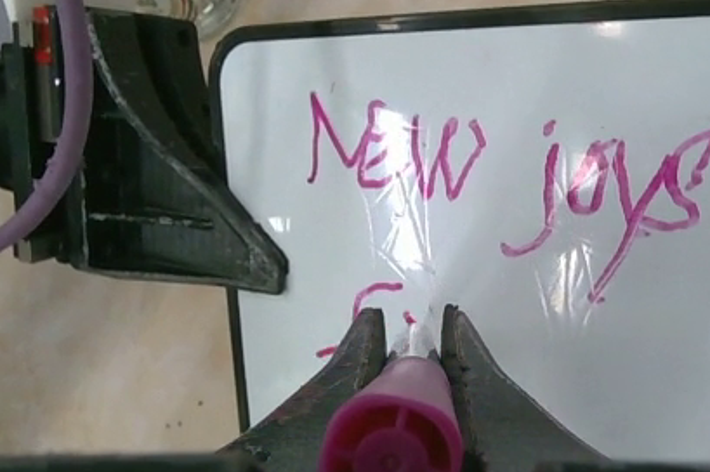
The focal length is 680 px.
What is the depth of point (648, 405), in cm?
20.3
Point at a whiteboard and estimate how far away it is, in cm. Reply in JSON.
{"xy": [702, 221], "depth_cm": 18.5}
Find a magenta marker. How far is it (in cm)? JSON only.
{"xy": [393, 450], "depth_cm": 6.4}
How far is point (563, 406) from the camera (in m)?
0.22
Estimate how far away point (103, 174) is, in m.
0.26
